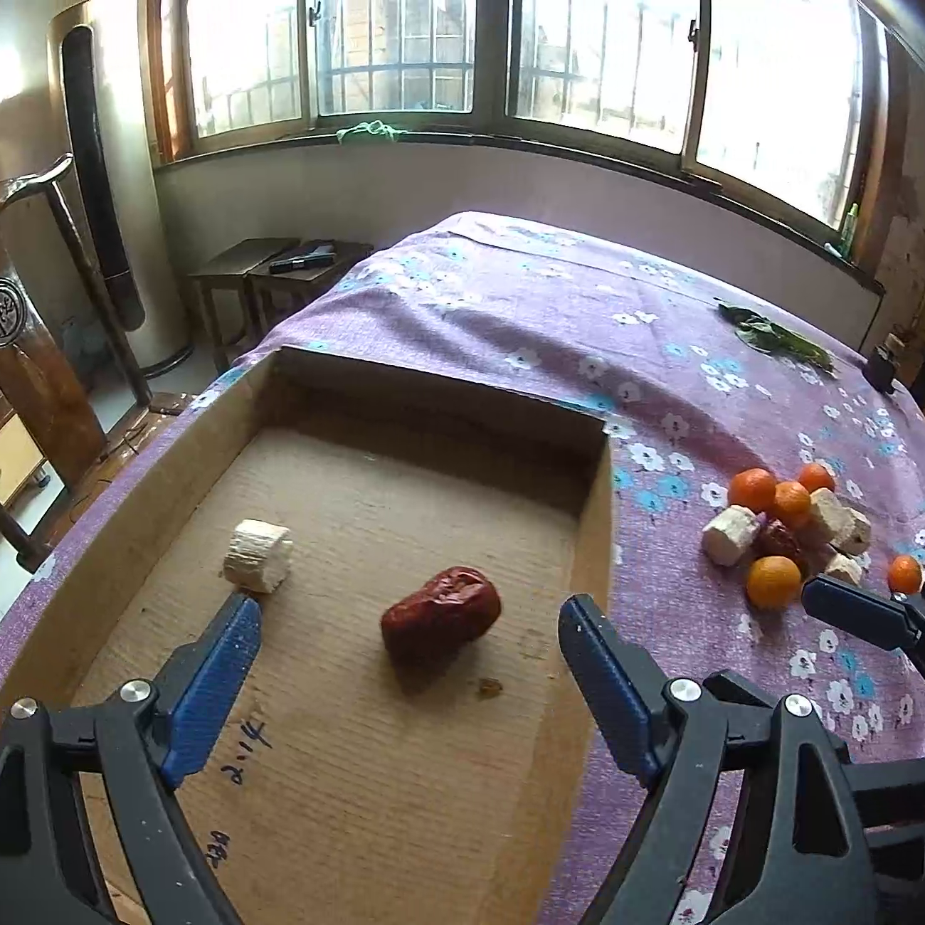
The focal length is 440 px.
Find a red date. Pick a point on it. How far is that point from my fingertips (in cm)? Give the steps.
Where the fingertips would meet: at (410, 593), depth ≈ 13.1 cm
Red date: at (457, 605), depth ≈ 15.8 cm
Forward = object depth - fingertip depth = 15.8 - 13.1 = 2.7 cm
Right of the fingertips ≈ 1.7 cm
Down from the fingertips ≈ 1.2 cm
Total distance = sqrt(forward^2 + right^2 + down^2) = sqrt(2.7^2 + 1.7^2 + 1.2^2) = 3.4 cm
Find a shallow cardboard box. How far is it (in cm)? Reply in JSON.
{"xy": [402, 797], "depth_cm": 13.1}
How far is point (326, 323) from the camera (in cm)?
34.9
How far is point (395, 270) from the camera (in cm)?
41.3
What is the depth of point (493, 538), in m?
0.21
